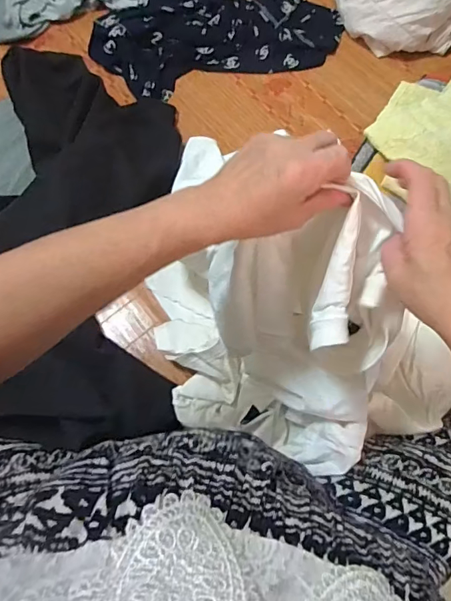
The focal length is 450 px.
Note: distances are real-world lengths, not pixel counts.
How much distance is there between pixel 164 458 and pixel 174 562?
7.8 cm

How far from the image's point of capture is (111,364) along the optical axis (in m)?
0.675

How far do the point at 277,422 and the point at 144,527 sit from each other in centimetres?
35.4

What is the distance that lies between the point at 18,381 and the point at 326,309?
0.448 meters

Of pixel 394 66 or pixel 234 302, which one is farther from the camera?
pixel 394 66

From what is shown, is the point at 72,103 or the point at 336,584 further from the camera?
the point at 72,103

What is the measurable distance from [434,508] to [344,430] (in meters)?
0.131

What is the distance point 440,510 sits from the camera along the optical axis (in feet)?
1.786

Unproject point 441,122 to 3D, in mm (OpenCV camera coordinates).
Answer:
(355, -290, 642)

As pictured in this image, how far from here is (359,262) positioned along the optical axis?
1.269ft

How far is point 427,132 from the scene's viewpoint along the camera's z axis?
0.632 meters

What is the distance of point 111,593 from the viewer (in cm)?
23.2

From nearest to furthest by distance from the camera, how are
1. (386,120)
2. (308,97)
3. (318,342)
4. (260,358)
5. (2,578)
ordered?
(2,578) → (318,342) → (260,358) → (386,120) → (308,97)

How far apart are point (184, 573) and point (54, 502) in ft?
0.268

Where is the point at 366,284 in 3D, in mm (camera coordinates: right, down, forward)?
(129, -18, 391)

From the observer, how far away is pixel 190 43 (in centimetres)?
82.6

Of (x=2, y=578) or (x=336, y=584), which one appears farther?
(x=336, y=584)

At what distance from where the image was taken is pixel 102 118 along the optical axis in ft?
2.307

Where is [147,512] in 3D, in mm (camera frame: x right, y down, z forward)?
(-36, 103, 268)

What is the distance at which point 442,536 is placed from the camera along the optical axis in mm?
538

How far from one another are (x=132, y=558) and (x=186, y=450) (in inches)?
3.32

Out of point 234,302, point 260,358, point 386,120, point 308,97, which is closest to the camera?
point 234,302

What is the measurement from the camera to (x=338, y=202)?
1.133ft
